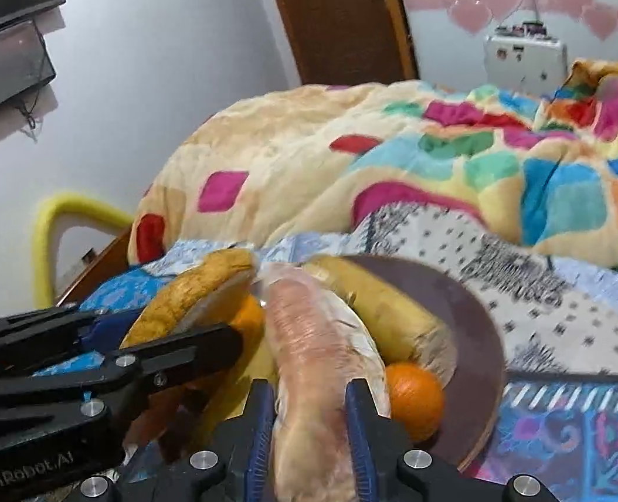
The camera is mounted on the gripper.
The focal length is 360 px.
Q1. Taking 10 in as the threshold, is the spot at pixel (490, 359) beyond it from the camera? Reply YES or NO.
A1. NO

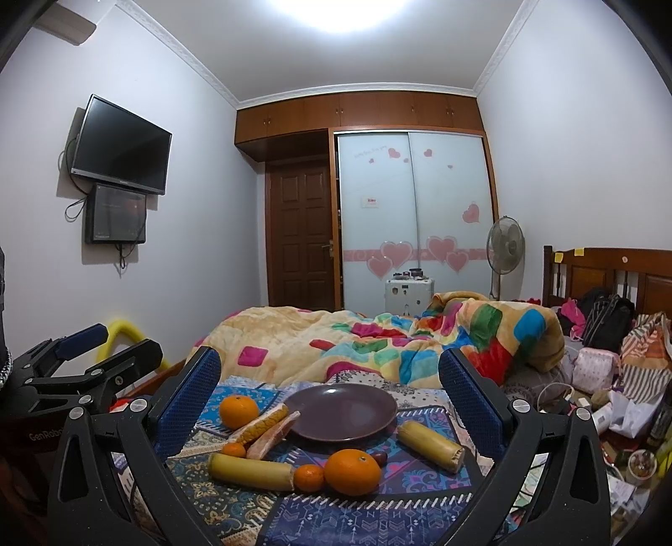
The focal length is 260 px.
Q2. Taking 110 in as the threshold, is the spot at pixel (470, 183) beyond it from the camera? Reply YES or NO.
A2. NO

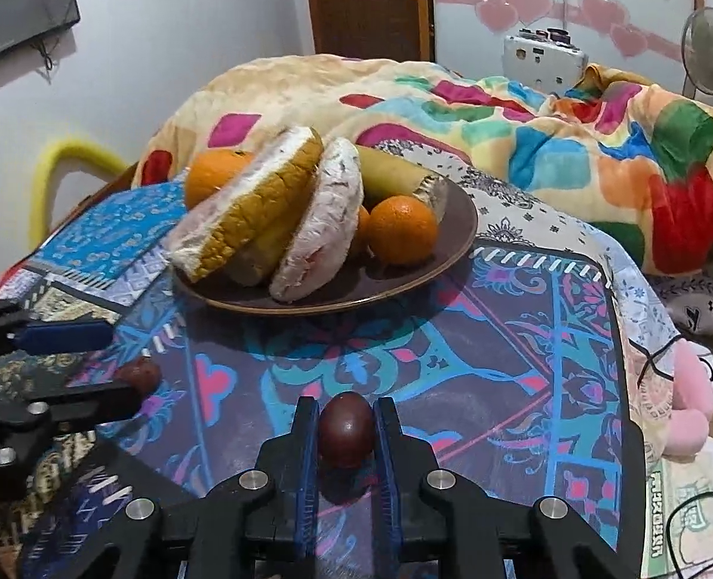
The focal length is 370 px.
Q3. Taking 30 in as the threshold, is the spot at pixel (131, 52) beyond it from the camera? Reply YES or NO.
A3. YES

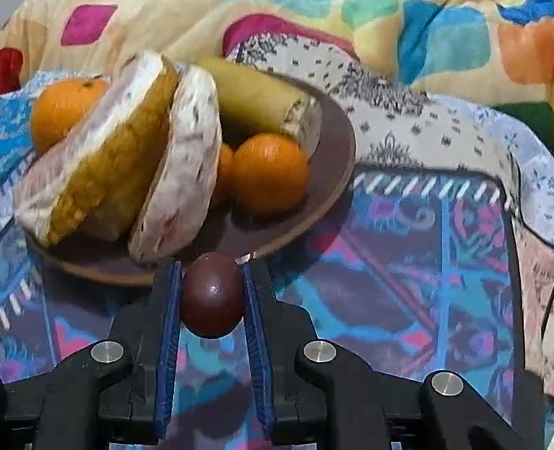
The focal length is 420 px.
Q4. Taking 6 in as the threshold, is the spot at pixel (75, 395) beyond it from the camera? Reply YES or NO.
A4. NO

